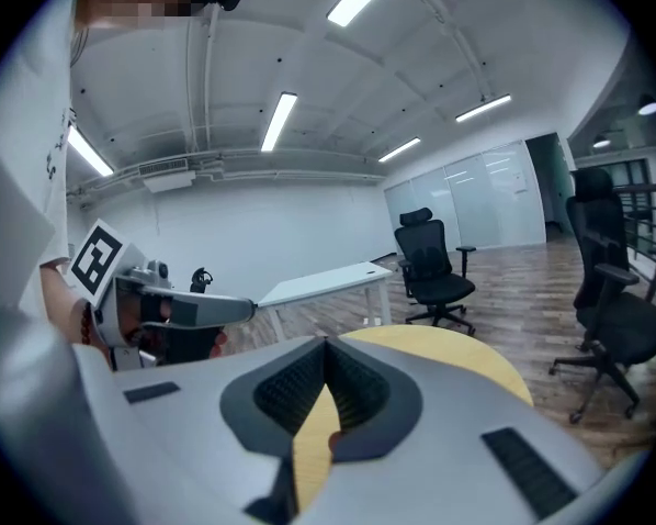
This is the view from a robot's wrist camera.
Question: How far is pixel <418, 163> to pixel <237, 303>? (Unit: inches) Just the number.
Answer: 228.2

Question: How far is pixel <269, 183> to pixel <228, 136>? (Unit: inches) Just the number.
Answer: 55.4

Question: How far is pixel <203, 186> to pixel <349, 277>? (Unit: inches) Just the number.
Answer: 148.4

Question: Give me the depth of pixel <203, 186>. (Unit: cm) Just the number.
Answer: 288.3

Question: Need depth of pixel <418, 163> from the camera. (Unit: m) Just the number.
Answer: 4.190

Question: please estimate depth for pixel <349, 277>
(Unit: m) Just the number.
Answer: 1.176

